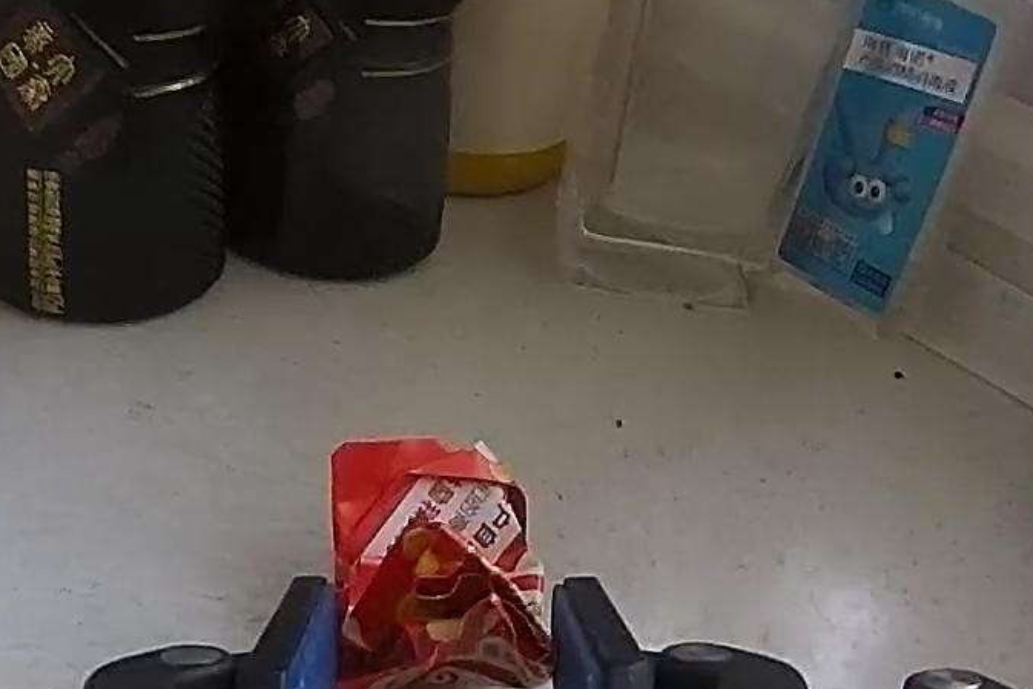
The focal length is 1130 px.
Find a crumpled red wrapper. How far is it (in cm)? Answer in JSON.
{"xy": [439, 590], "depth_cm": 13.1}
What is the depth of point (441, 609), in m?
0.130
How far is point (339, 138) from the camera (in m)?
0.217
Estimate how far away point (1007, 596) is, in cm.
18.4
